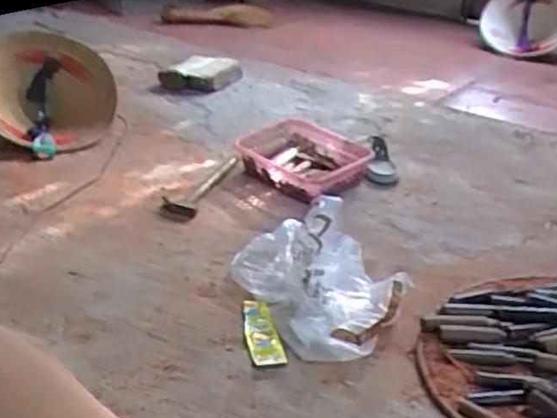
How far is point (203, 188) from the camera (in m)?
1.44
